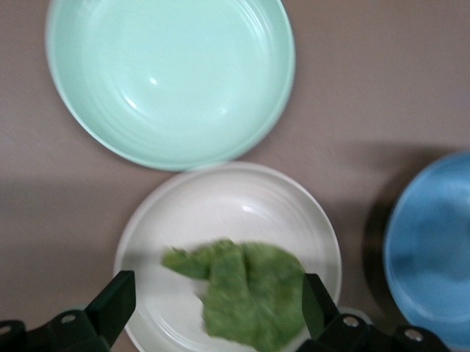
<question>Fingertips to the mint-green plate at (178, 83): how far? (Unit: inches) Leave out the unit.</question>
<answer>6.9</answer>
<question>Compute the lateral displacement of the blue plate at (427, 251) from the center of the fingertips. (Unit: inches)</question>
<answer>right: 8.0</answer>
<question>What is the projected distance from the fingertips to the blue plate at (427, 251) along the approach direction? (Unit: inches) Leave out the unit.</question>
<answer>4.7</answer>
